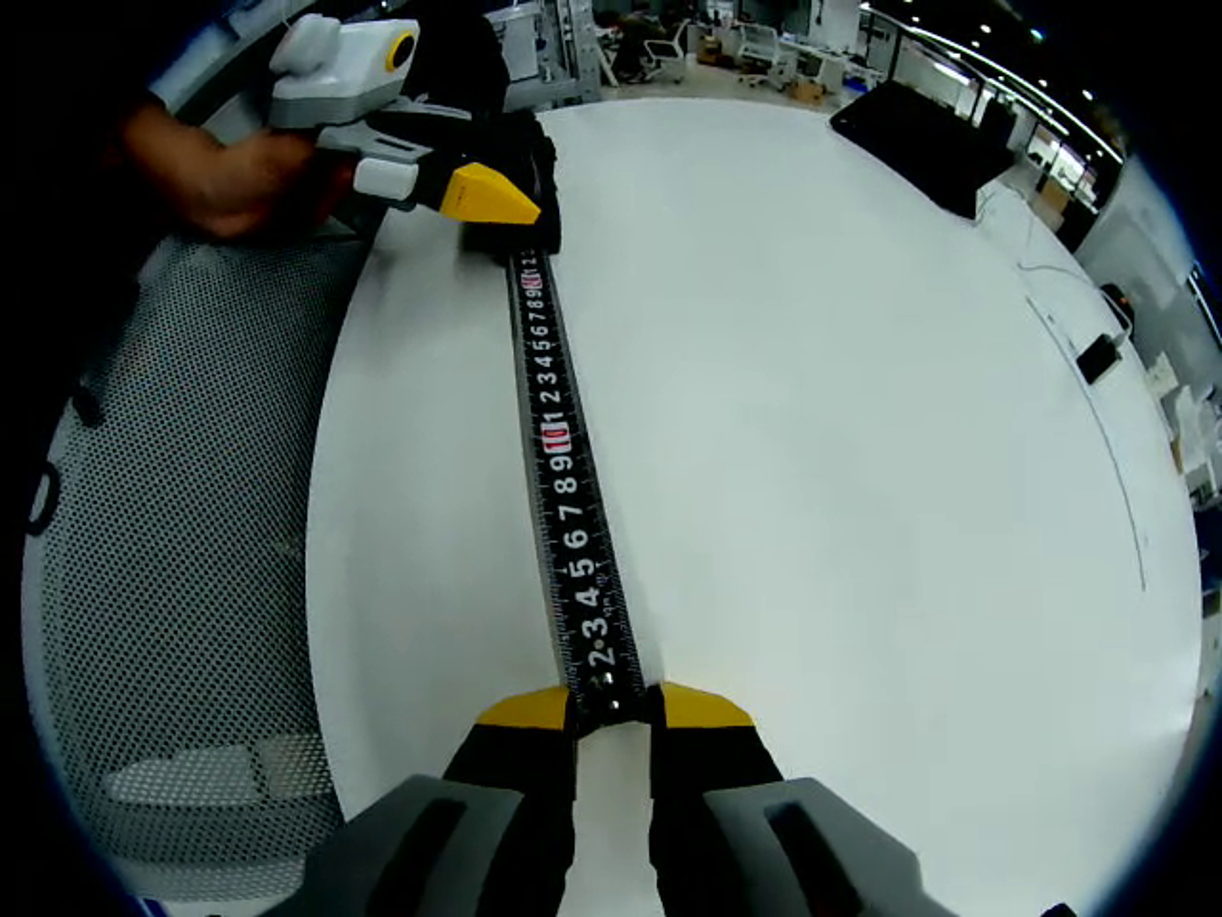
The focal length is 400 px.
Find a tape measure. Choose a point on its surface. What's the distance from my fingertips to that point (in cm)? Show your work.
Where the fingertips would meet: at (627, 669), depth ≈ 12.5 cm
Tape measure: at (592, 629), depth ≈ 11.2 cm
Forward = object depth − fingertip depth = 11.2 − 12.5 = -1.3 cm
Right of the fingertips ≈ -1.1 cm
Down from the fingertips ≈ -2.0 cm
Total distance = √(forward² + right² + down²) = √((-1.3)² + (-1.1)² + (-2.0)²) = 2.6 cm
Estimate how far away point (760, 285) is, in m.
0.190
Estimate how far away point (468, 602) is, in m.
0.141
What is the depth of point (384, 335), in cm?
19.7
